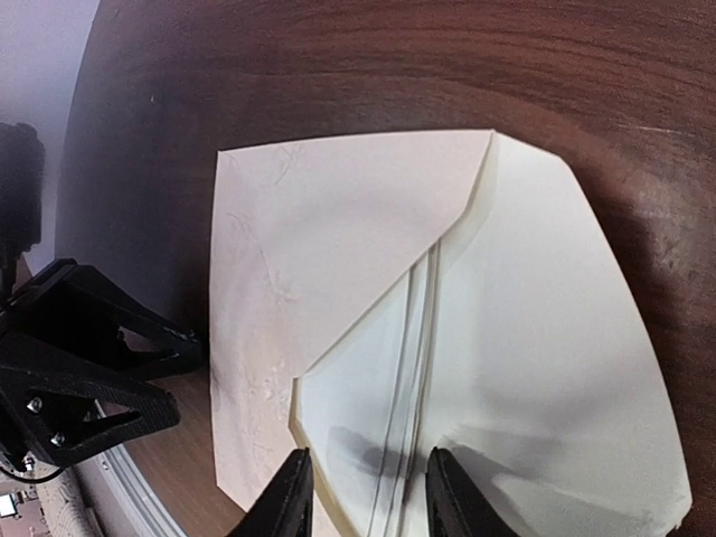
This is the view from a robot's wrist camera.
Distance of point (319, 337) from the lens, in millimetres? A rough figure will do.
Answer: 115 mm
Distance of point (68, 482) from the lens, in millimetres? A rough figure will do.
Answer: 477 mm
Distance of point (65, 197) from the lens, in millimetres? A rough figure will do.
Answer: 373 mm
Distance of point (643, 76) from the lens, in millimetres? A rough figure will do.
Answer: 60 mm
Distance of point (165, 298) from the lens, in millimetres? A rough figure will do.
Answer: 183 mm
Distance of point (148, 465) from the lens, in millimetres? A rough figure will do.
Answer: 232 mm
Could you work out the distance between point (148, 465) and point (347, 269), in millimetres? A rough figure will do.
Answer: 255 mm
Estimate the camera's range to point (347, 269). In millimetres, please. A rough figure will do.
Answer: 108 mm
